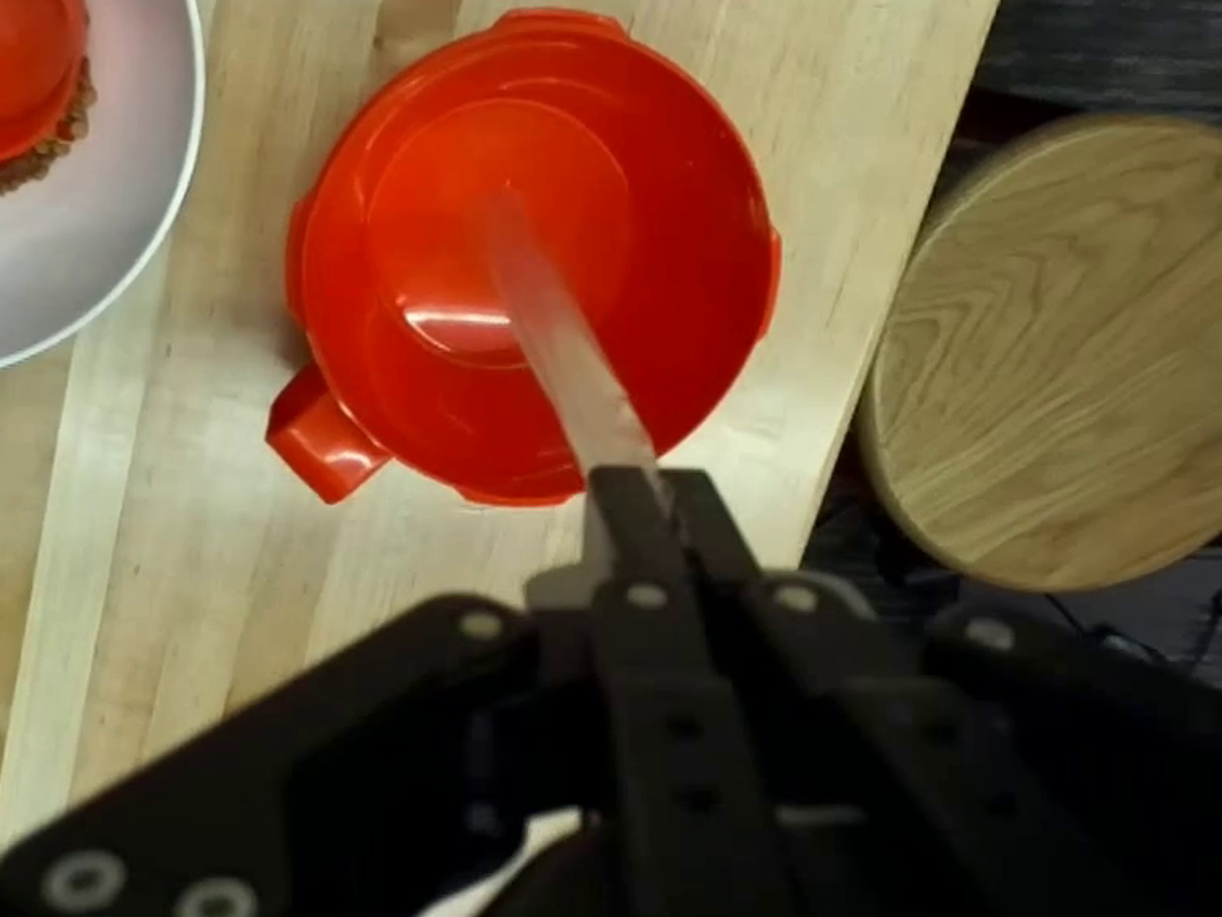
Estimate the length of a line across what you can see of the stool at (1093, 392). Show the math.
Real size ≈ 32.8 cm
Edge pixels: (1027, 591), (1184, 119)
Apparent size = √((1184 − 1027)² + (591 − 119)²) = 497 px
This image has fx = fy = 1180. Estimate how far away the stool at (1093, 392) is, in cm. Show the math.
Distance from the camera = focal length × real size / apparent size = 1180 × 32.8 / 497 = 77.9 cm
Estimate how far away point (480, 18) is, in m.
0.398
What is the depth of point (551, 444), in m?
0.403
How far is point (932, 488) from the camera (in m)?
0.806
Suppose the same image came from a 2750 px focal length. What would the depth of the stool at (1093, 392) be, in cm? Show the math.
Distance from the camera = focal length × real size / apparent size = 2750 × 32.8 / 497 = 181.5 cm
